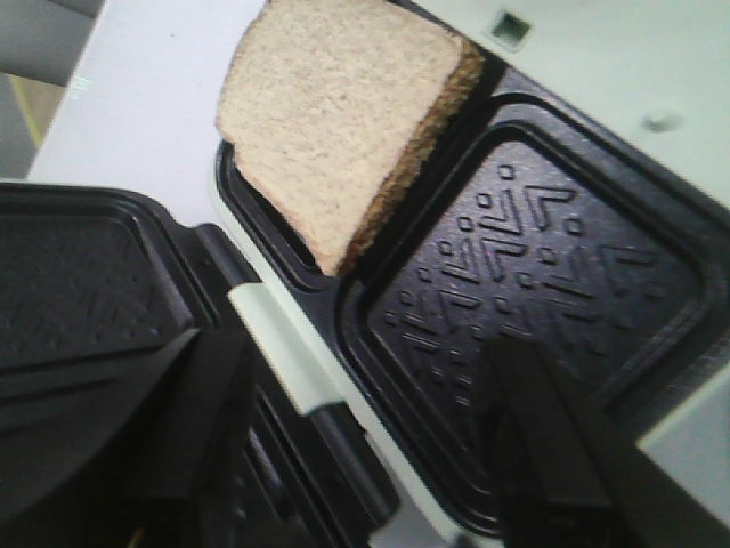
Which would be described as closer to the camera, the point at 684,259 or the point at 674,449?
the point at 684,259

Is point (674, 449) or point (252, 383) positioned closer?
point (252, 383)

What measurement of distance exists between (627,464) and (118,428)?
69 millimetres

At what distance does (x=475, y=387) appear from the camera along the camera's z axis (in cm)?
11.1

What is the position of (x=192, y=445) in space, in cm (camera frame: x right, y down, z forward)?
(-2.5, 2.9, 8.2)

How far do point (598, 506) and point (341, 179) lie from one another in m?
0.187

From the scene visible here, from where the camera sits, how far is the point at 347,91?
247 mm

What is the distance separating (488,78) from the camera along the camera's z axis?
0.707 feet

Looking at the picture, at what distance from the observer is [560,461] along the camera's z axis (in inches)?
3.06

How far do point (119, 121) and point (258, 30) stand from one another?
11.35 inches

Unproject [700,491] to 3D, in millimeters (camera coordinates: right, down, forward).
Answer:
(112, 81, 188)

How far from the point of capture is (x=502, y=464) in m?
0.092

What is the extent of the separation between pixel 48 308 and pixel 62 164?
427 millimetres

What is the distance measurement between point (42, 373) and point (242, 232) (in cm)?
12.6

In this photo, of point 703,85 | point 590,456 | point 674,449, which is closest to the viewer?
point 590,456

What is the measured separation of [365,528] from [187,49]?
0.397 metres

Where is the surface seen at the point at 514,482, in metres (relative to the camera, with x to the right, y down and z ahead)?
(0.022, 0.035, 0.085)

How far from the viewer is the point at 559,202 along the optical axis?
19.9 centimetres

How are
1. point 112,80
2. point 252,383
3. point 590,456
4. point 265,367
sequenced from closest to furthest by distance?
1. point 590,456
2. point 252,383
3. point 265,367
4. point 112,80

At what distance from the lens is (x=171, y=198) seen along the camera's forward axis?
0.455 m

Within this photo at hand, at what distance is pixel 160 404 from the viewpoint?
0.292 ft

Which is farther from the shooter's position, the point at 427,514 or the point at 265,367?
the point at 265,367

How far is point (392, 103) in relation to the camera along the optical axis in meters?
0.227
